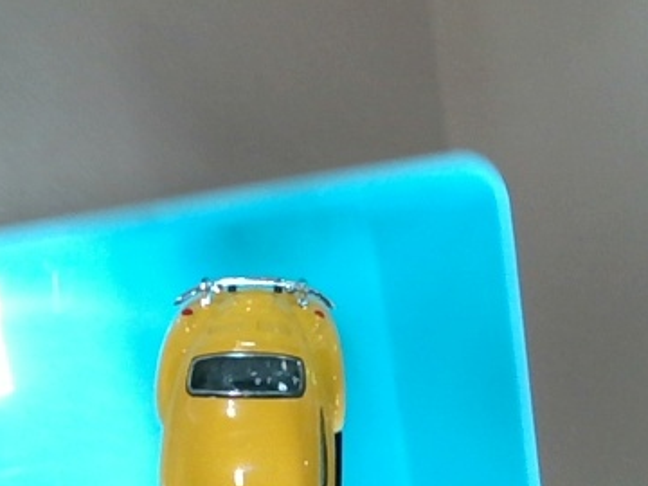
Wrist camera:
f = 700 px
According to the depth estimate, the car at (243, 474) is 142 mm from the camera.
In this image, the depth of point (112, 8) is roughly 272 mm.
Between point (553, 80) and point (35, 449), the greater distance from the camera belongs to point (553, 80).
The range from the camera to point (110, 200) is 271 mm.
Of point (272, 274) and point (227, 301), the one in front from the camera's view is point (227, 301).
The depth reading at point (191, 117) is 280 mm.
